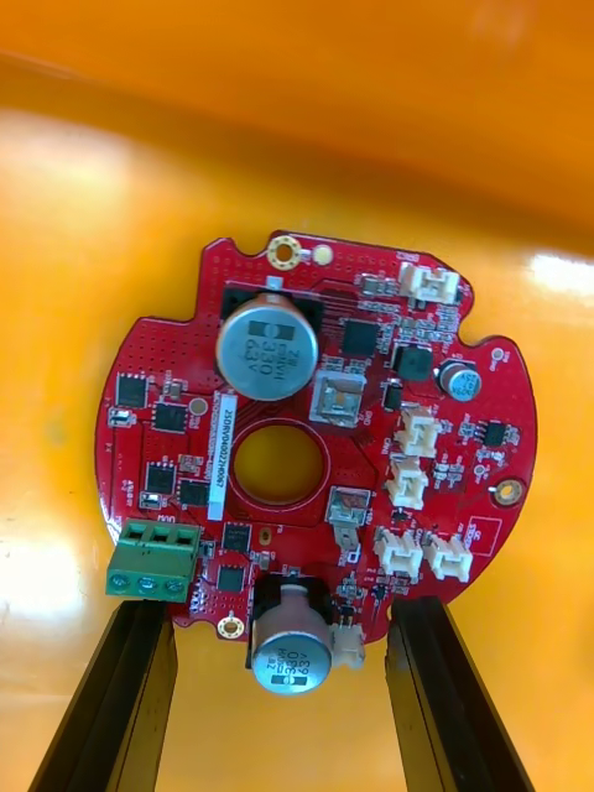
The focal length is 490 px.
Can you estimate how wide the green connector actually is, in centimeters? Tell me briefly.
Side to side, the width of the green connector is about 1.6 cm.
What is the Euclidean distance between the circuit board @ x=423, y=458 and the green connector @ x=147, y=559, in centimeters? Tell me briefly.
The estimated distance from the green connector @ x=147, y=559 to the circuit board @ x=423, y=458 is 5.8 cm.
What's the camera's distance to the green connector, in centimeters? Tell me briefly.
The range from the camera to the green connector is 9.3 cm.
